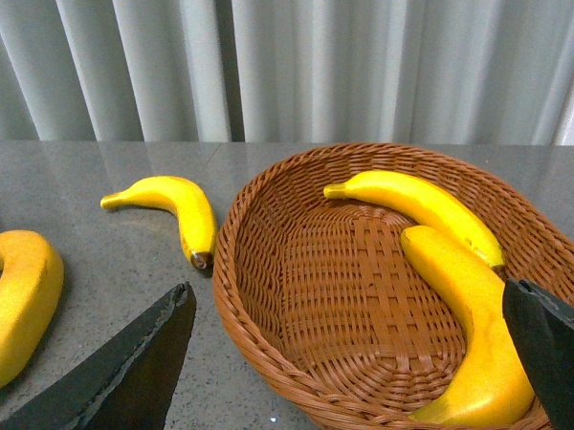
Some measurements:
Input: How far is the banana basket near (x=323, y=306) beyond where the jaws currently end, along the gripper axis?
a. 7.2 cm b. 14.1 cm
Output: b
Input: In this camera frame, is the banana basket above or below where the gripper is pointing, i.e. should it move up or down?
a. down b. up
Output: a
